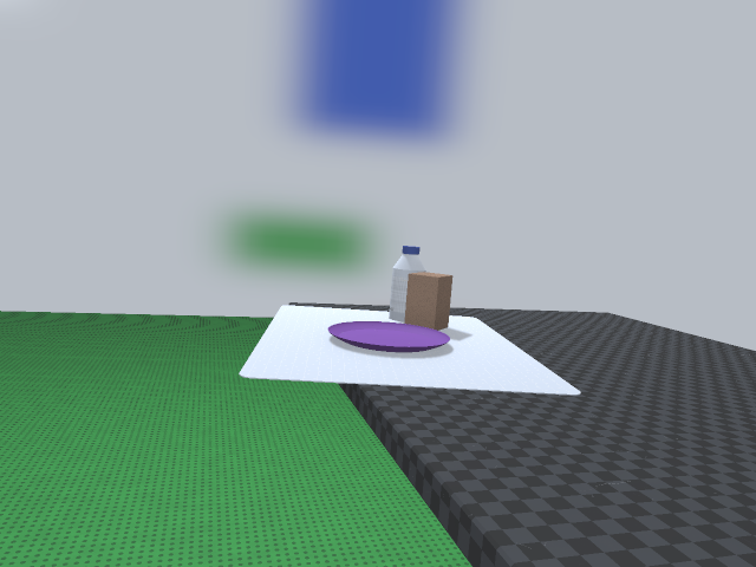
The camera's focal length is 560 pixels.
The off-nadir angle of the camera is 84°.
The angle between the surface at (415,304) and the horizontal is 90°.
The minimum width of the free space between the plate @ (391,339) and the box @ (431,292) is 32mm.
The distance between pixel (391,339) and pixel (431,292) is 131mm.
